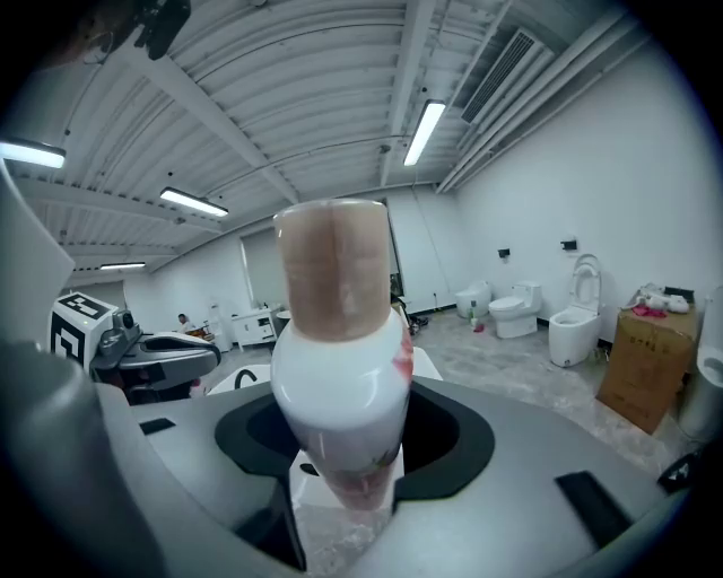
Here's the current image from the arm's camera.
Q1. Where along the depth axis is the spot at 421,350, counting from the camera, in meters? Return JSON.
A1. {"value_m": 1.05}

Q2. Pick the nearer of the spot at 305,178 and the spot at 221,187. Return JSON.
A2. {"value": "spot at 221,187"}

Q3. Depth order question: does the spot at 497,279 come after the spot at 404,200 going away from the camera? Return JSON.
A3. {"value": false}

